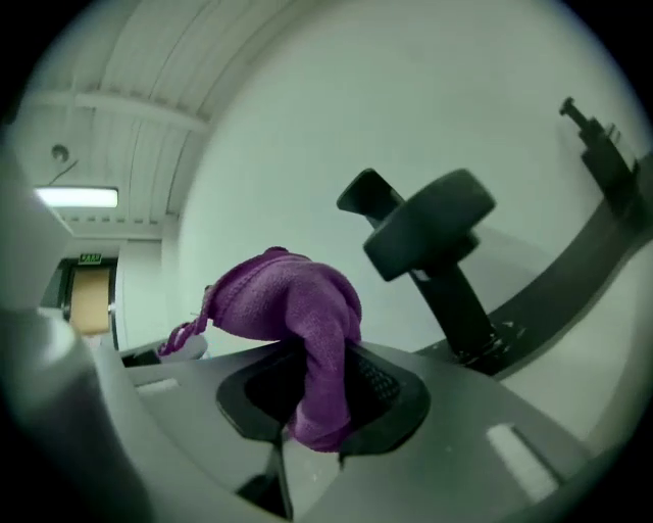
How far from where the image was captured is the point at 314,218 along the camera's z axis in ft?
0.902

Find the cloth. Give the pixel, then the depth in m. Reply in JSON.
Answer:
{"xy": [296, 321], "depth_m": 0.085}

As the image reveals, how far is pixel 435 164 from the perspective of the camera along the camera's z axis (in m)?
0.162

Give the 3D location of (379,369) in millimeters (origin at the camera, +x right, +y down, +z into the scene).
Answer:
(24, 51, 61)

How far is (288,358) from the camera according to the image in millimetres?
76

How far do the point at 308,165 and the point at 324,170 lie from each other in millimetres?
47

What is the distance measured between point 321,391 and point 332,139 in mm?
357

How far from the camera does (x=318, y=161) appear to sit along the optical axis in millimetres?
268

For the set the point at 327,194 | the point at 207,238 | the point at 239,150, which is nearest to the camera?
the point at 327,194

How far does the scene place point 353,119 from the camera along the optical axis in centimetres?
22.2

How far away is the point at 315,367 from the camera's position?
8.3 cm

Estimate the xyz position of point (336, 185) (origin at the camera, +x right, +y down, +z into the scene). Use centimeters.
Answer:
(1.5, -12.9, 24.9)

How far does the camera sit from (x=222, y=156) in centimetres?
60.9

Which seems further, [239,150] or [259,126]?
[239,150]

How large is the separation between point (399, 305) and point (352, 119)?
32.8 cm

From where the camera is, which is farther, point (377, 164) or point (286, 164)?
point (286, 164)

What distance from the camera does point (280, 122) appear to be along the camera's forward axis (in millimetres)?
342

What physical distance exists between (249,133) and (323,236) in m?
0.563
